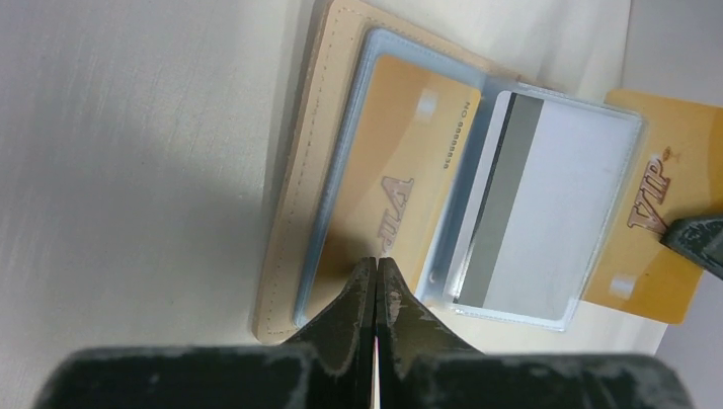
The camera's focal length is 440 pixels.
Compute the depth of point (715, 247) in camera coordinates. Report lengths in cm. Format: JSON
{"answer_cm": 15.6}
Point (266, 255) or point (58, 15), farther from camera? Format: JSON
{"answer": "point (266, 255)"}
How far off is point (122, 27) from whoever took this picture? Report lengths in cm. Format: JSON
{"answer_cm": 9.1}
